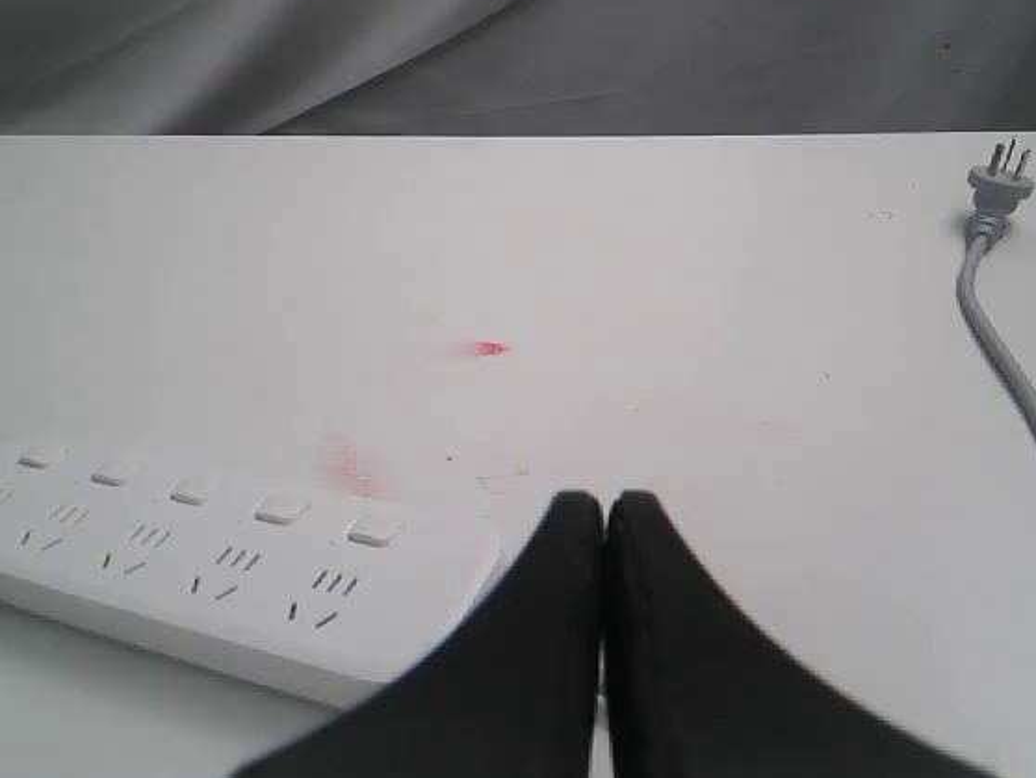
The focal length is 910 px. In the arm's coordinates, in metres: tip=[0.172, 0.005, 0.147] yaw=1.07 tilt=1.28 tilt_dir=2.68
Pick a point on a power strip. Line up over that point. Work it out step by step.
Power strip: pixel (223, 582)
Where the gripper would land: below the image
Gap right in the image ≈ -0.146 m
Gap up in the image ≈ 0.131 m
Image right, in the arm's axes = (cos(yaw), sin(yaw)) = (cos(1.07), sin(1.07)) = (0.480, 0.877)
Image up, in the arm's axes = (-sin(yaw), cos(yaw)) = (-0.877, 0.480)
Move = gap right × image right + gap up × image up = -0.146 × (0.480, 0.877) + 0.131 × (-0.877, 0.480) = (-0.185, -0.065) m
Goal = tip + move = (0.172, 0.005) + (-0.185, -0.065) = (-0.013, -0.060) m
Distance to move = √((-0.185)² + (-0.065)²) = 0.196 m
Lined up before moving (within 0.02 m)? 0.196 ≥ 0.02, so no
